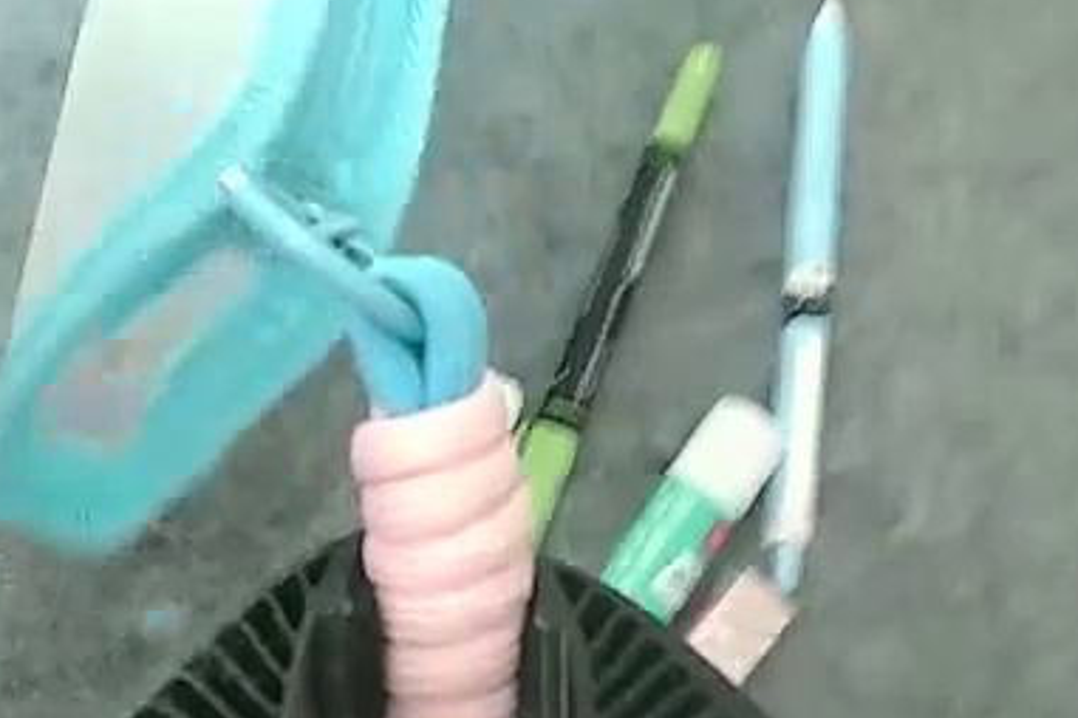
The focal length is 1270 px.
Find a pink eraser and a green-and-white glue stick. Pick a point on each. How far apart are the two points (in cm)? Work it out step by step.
Pink eraser: at (737, 623), depth: about 29.0 cm
Green-and-white glue stick: at (680, 513), depth: about 29.0 cm
Offset across the image: about 2.8 cm
Depth offset = 29.0 - 29.0 = 0.0 cm
Straight-line distance = sqrt(offset across the image^2 + depth offset^2) = sqrt(2.8^2 + 0.0^2) = 2.8 cm
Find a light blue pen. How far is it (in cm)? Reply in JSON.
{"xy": [813, 272], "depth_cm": 31.1}
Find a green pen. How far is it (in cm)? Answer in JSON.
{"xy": [621, 286], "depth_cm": 30.4}
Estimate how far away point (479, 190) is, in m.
0.307
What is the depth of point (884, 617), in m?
0.308
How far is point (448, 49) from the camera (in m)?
0.311
